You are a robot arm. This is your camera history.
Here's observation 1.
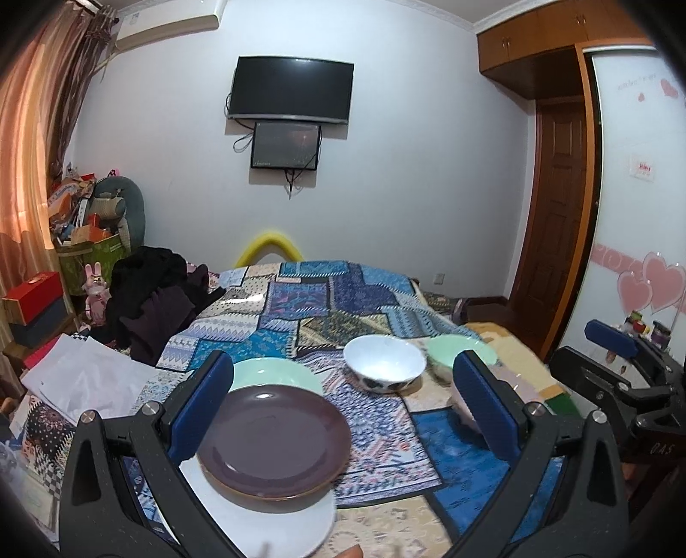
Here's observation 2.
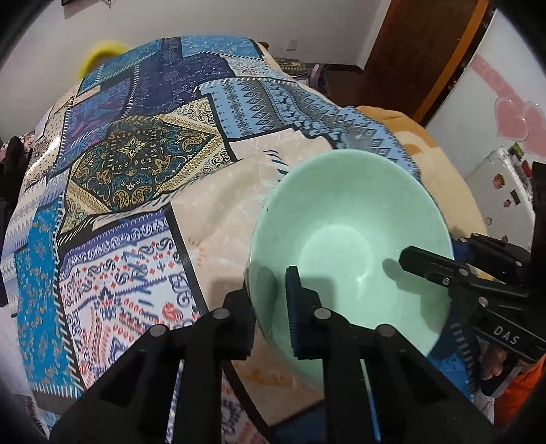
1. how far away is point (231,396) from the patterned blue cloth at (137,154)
~0.26 m
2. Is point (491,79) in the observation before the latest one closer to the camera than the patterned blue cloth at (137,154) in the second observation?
No
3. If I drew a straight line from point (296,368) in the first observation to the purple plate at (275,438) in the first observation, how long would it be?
~0.17 m
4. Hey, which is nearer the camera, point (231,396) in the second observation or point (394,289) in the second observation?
Point (231,396) in the second observation
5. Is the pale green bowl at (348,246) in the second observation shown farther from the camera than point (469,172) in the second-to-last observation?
No
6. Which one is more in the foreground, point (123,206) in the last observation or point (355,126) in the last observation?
Point (123,206) in the last observation
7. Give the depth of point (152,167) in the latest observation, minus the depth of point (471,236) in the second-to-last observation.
-1.74 m
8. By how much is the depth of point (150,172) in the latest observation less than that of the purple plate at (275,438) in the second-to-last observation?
0.08 m
